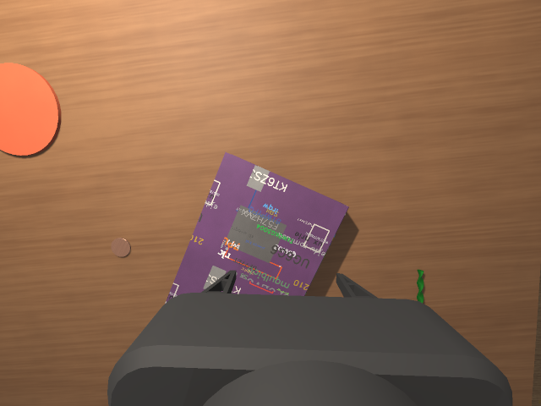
- From where this photo was taken, how far away is the coaster at [27, 111]? Roughly is fine.
- 27 cm
- Which of the coin at [121, 247] or the book at [259, 233] is the shorter distance from the camera?
- the book
- From the camera, how far is the point at [12, 161]? Roughly is fine.
- 28 cm
- Of the two, the point at [259, 216] and the point at [30, 383], which one is farther back?
- the point at [30, 383]
- Can you tell how far the point at [475, 310] is from the camera? Roughly is fine.
- 29 cm
- What is the distance between the camera and the point at [413, 171]? Roughly is fine.
- 27 cm
- Quick check: how far is the book at [259, 233] from the point at [181, 10]? Roughly is fine.
- 26 cm
- What's the distance to the point at [181, 10] from the camera position? Roughly is fine.
- 25 cm
